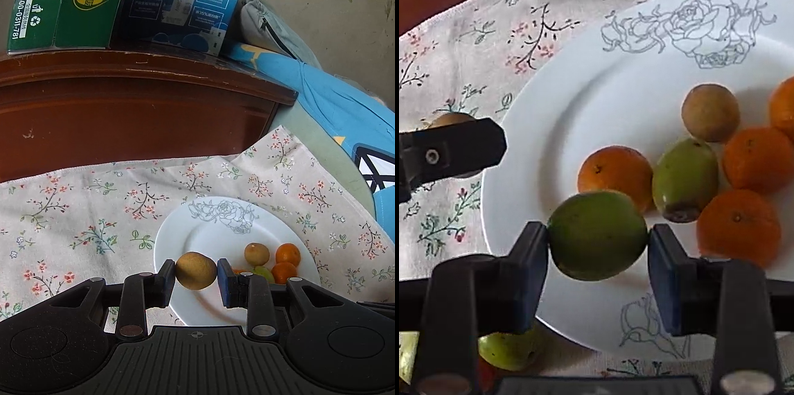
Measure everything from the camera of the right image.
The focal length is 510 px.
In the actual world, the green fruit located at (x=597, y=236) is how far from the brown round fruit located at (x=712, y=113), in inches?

about 4.0 in

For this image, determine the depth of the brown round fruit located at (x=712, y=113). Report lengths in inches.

about 8.4 in

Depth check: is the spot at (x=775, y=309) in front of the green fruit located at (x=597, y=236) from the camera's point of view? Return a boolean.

true

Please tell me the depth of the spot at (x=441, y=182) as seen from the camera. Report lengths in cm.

about 29.2 cm

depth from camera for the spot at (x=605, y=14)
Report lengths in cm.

about 30.2 cm

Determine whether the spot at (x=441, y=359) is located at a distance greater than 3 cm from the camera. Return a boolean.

true

